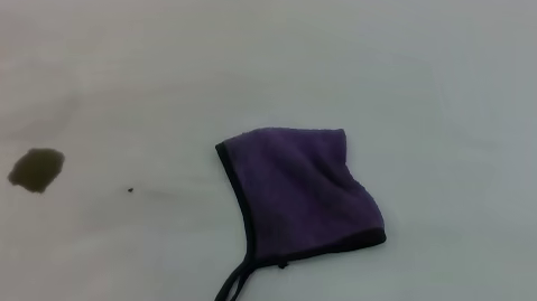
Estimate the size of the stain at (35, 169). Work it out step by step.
True span ≈ 4.1 cm
Edge pixels: (22, 186), (53, 150)
Span in pixels = √((53 - 22)² + (186 - 150)²) = 48 px
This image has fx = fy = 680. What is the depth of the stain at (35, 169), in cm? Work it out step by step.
Distance = focal length × true span / span in pixels = 680 × 4.1 / 48 = 58.1 cm
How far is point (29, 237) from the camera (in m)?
0.540
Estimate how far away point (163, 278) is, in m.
0.525
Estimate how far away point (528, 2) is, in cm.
69.1
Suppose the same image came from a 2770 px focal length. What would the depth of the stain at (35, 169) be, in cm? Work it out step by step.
Distance = focal length × true span / span in pixels = 2770 × 4.1 / 48 = 236.6 cm
